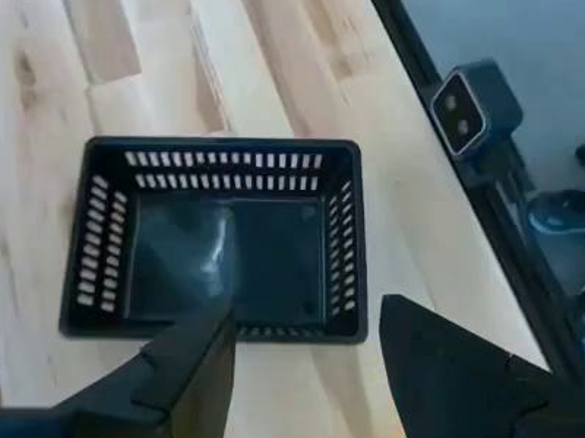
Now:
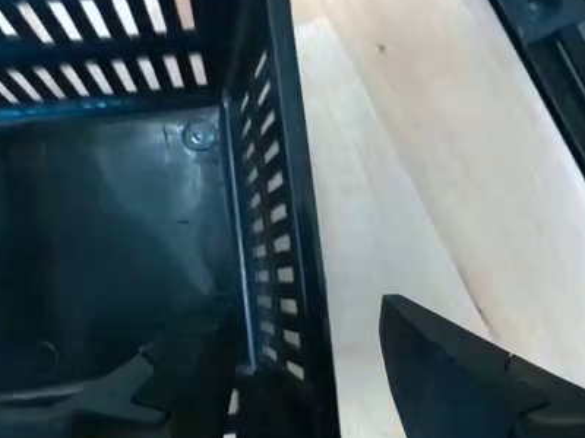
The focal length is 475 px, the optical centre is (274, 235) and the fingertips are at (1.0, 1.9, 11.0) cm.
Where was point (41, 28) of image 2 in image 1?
[251, 162]
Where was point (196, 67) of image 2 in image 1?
[313, 183]
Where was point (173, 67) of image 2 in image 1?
[303, 181]
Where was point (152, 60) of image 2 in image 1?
[296, 178]
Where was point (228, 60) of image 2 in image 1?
[328, 181]
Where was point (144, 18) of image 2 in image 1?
[300, 162]
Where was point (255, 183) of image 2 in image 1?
[337, 232]
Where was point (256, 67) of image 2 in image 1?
[343, 186]
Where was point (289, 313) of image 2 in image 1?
[349, 283]
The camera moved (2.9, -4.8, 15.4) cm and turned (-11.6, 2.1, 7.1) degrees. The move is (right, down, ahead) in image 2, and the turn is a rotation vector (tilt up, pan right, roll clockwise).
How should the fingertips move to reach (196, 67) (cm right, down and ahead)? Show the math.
Match in image 1: (313, 183)
Lens distortion: small
With the camera's turn undone = (313, 183) rotated by (11.6, -2.1, -7.1) degrees = (284, 79)
Shift in x = 284 - 196 = 88 px
Pixels from centre = 284 - 274 = 10 px
Depth = (focal length * move right - pixels from centre * move ahead) / shift = (475 * 2.9 - 10 * 15.4) / 88 = (1377.5 - 154) / 88 = 1223.5 / 88 = 13.9 cm
Right of the camera = (x - centre x) * depth / focal length = (196 - 274) * 13.9 / 475 = -2.3 cm
Down from the camera = (y - centre y) * depth / focal length = (67 - 235) * 13.9 / 475 = -4.9 cm
From the fingertips = (right, down, depth) - fingertips = (-2.3, -4.9, 13.9) - (1.0, 1.9, 11.0) = (-3.3, -6.8, 2.9) cm
Would the fingertips close on that exact spot? no
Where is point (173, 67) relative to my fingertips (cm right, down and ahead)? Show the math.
Match in image 1: (303, 181)
Lens distortion: small
With the camera's turn undone = (303, 181) rotated by (11.6, -2.1, -7.1) degrees = (273, 78)
Shift in x = 273 - 173 = 100 px
Pixels from centre = 273 - 274 = -1 px
Depth = (focal length * move right - pixels from centre * move ahead) / shift = (475 * 2.9 - (-1) * 15.4) / 100 = (1377.5 - (-15.4)) / 100 = 1392.9 / 100 = 13.9 cm
Right of the camera = (x - centre x) * depth / focal length = (173 - 274) * 13.9 / 475 = -3.0 cm
Down from the camera = (y - centre y) * depth / focal length = (67 - 235) * 13.9 / 475 = -4.9 cm
From the fingertips = (right, down, depth) - fingertips = (-3.0, -4.9, 13.9) - (1.0, 1.9, 11.0) = (-4.0, -6.8, 2.9) cm
Would the fingertips close on that exact spot? no
